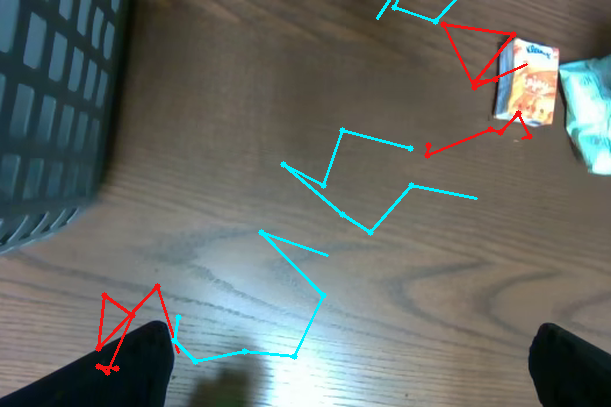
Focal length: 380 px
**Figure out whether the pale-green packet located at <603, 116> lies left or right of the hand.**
right

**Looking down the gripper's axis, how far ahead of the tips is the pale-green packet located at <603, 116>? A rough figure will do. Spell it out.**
thirty centimetres

